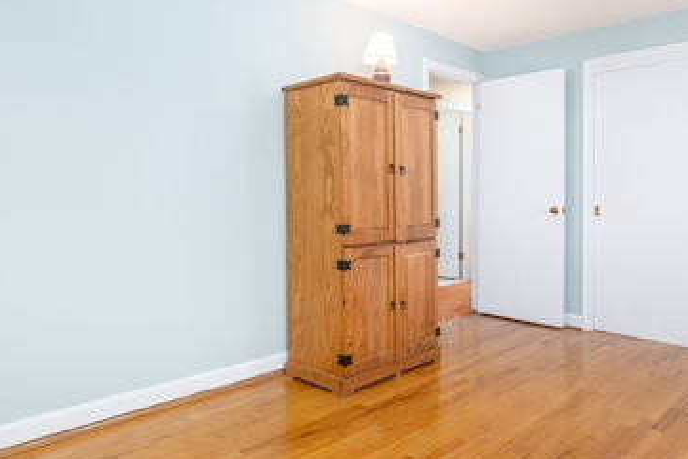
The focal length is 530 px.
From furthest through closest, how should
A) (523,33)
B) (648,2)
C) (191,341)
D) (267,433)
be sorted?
(523,33) > (648,2) > (191,341) > (267,433)

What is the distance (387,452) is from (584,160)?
9.60 feet

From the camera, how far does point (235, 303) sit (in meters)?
3.02

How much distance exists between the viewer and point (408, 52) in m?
3.98

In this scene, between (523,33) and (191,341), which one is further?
(523,33)

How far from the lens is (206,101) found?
285 cm

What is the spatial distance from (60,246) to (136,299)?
0.43 metres

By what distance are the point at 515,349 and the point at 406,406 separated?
1.28 m

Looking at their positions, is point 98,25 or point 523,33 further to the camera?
point 523,33

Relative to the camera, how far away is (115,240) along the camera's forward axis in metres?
2.56

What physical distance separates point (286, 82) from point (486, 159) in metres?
2.10

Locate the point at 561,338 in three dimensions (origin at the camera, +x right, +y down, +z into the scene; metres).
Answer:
(1.62, 0.81, 3.92)

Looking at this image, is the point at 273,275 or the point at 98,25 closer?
the point at 98,25

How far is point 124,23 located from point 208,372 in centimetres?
181

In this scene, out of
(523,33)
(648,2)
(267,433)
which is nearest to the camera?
(267,433)

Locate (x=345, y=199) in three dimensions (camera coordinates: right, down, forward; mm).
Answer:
(15, -165, 2880)

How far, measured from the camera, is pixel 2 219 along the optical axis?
7.40ft

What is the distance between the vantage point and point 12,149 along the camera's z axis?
2.27 m

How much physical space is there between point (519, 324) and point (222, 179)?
2.73 meters

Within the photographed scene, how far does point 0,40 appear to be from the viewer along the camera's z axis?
223 cm

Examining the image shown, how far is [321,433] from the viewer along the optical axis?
7.91 feet

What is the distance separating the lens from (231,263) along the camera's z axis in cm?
300

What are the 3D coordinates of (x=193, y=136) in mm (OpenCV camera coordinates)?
(-782, -489, 2808)
